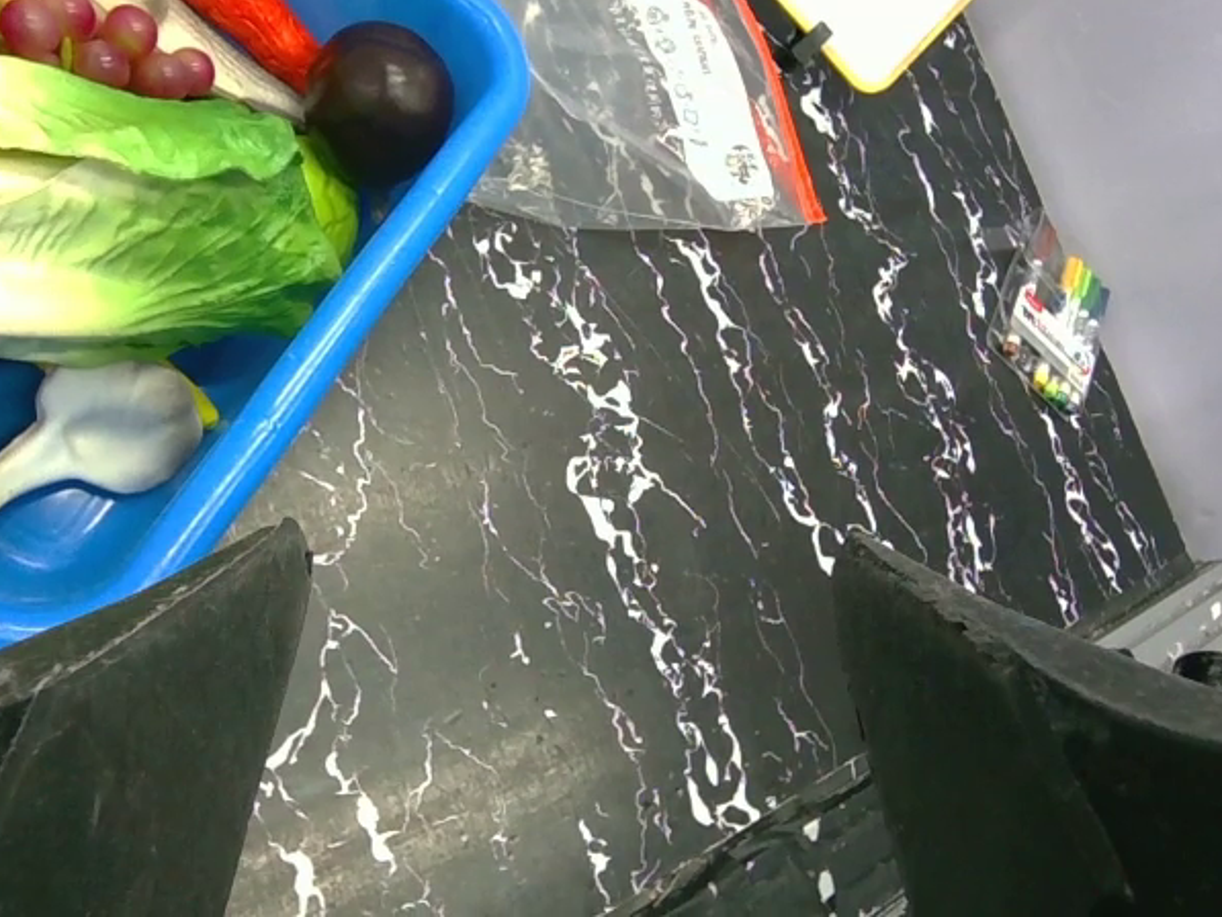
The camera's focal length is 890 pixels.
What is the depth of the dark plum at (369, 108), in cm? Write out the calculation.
Physical size ≈ 5.9 cm
Opposite edges: (325, 145), (437, 53)
Apparent size = √((437 − 325)² + (145 − 53)²) = 145 px
Distance from the camera = focal length × physical size / apparent size = 890 × 5.9 / 145 = 36.2 cm
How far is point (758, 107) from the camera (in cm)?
54.7
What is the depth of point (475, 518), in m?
0.442
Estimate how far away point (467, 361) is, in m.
0.463
